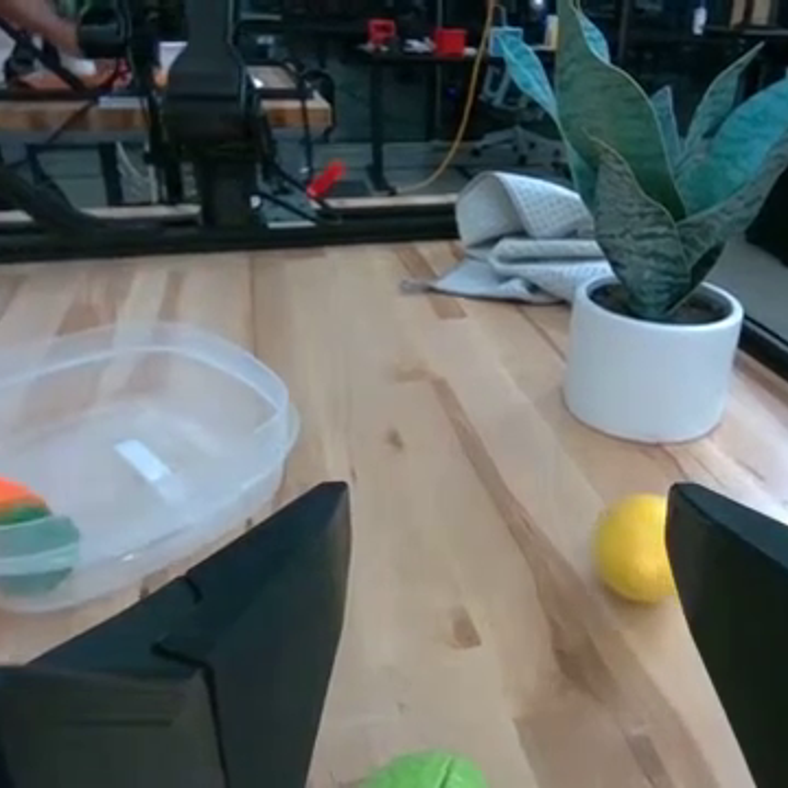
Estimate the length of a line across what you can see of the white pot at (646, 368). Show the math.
Physical size ≈ 9.3 cm
Edges: (570, 351), (731, 369)
Apparent size = √((731 − 570)² + (369 − 351)²) = 162 px
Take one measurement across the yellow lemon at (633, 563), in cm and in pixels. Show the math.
Physical size ≈ 4.2 cm
Edges: (626, 498), (637, 600)
Apparent size = √((637 − 626)² + (600 − 498)²) = 103 px
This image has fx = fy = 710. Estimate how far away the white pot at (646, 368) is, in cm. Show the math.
Depth = focal length × physical size / apparent size = 710 × 9.3 / 162 = 40.8 cm
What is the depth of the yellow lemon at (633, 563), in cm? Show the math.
Depth = focal length × physical size / apparent size = 710 × 4.2 / 103 = 29.0 cm
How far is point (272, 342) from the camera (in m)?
0.52
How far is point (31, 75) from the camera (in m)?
1.75
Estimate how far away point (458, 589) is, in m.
0.31
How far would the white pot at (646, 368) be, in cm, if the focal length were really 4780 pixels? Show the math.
Depth = focal length × physical size / apparent size = 4780 × 9.3 / 162 = 274.4 cm
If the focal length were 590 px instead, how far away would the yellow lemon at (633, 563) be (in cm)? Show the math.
Depth = focal length × physical size / apparent size = 590 × 4.2 / 103 = 24.1 cm
